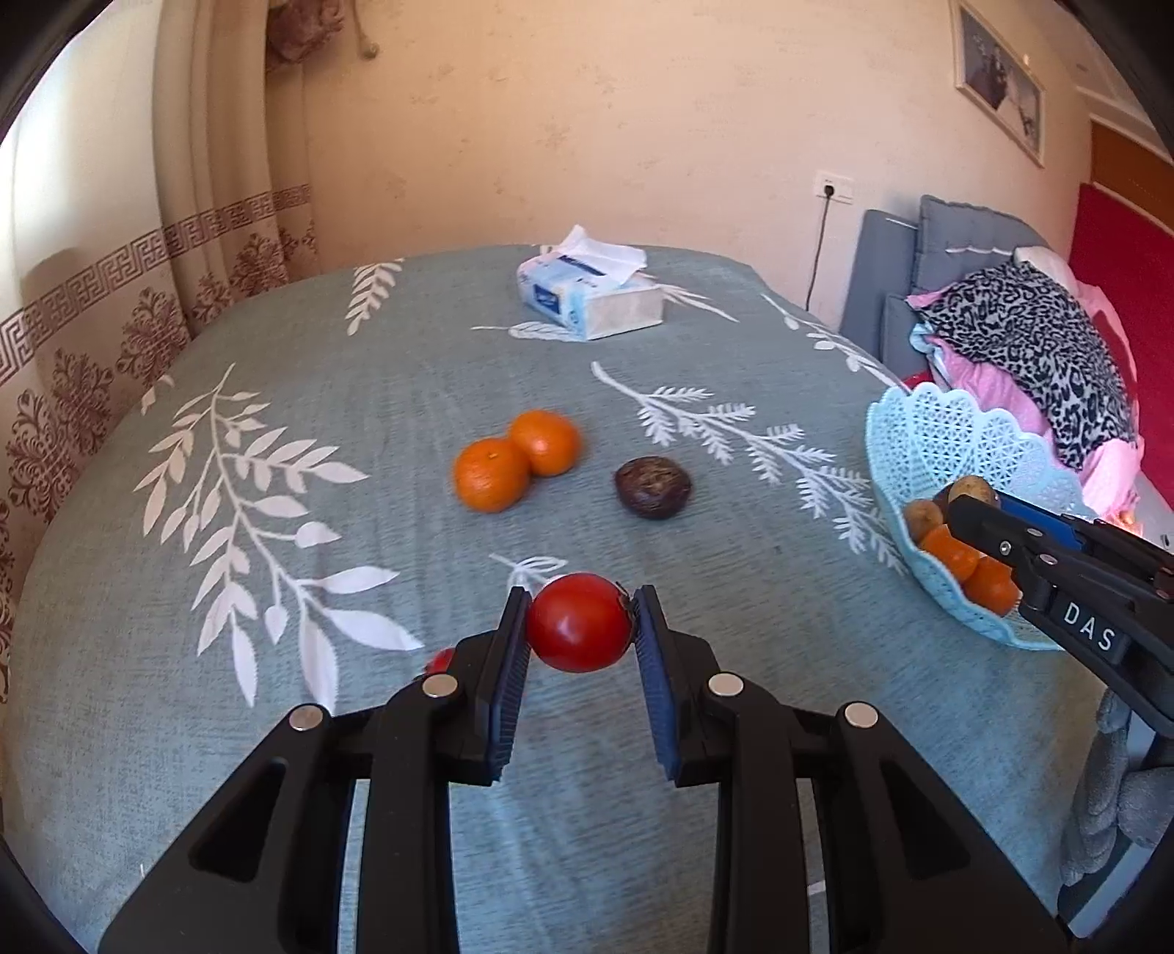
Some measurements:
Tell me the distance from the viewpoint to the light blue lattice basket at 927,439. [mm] 262 millimeters
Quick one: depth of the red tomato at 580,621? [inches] 4.1 inches
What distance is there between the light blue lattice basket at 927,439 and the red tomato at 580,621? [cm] 30.7 centimeters
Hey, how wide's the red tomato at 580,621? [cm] 2.6 centimeters
